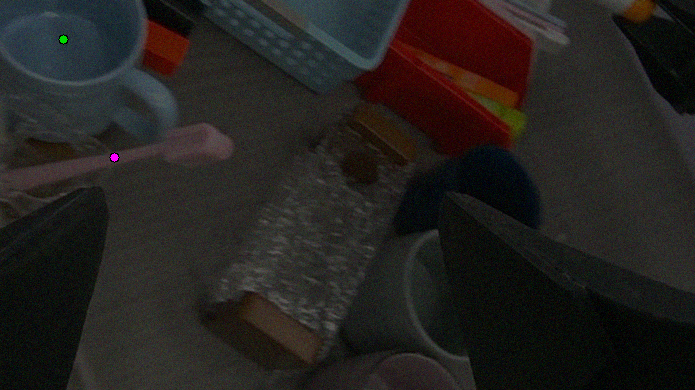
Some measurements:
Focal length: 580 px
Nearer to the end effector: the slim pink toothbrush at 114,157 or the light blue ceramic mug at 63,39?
the slim pink toothbrush
